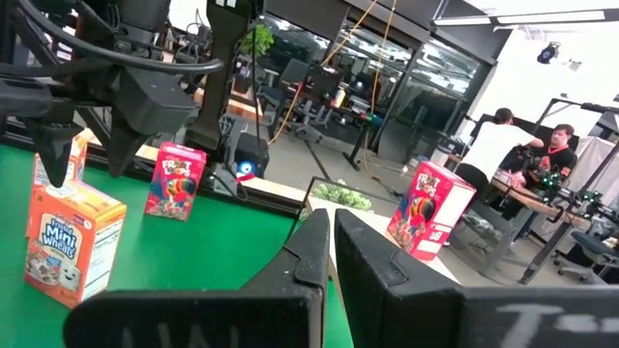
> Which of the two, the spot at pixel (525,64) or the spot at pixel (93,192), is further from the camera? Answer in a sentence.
Of the spot at pixel (525,64) and the spot at pixel (93,192), the camera is farther from the spot at pixel (525,64).
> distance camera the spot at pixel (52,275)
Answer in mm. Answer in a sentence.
The camera is separated from the spot at pixel (52,275) by 332 millimeters.
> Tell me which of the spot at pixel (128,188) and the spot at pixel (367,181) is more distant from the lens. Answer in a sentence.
Between the spot at pixel (128,188) and the spot at pixel (367,181), the object deeper in the scene is the spot at pixel (367,181).
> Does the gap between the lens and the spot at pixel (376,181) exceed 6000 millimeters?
nope
